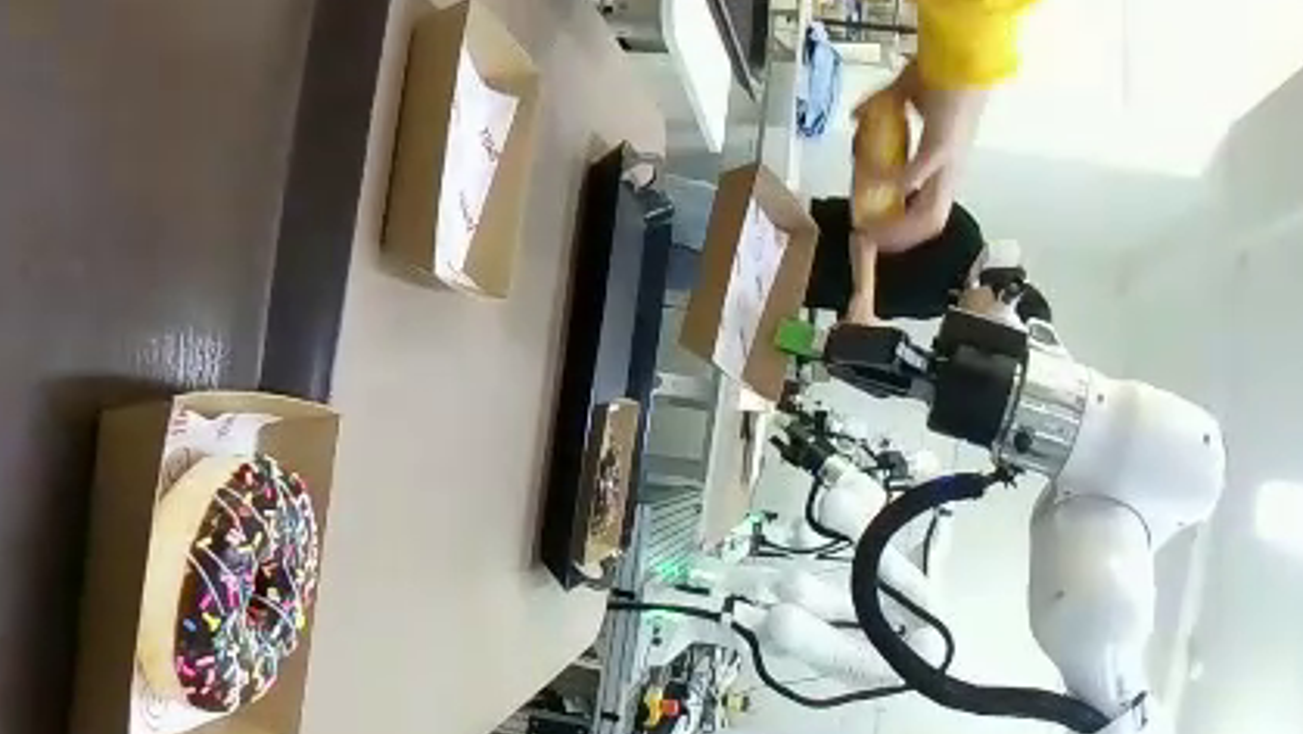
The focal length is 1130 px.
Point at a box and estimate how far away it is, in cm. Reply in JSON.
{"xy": [464, 26], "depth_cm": 53.9}
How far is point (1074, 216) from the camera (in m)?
4.490
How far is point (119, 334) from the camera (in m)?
0.350
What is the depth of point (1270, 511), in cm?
320.2
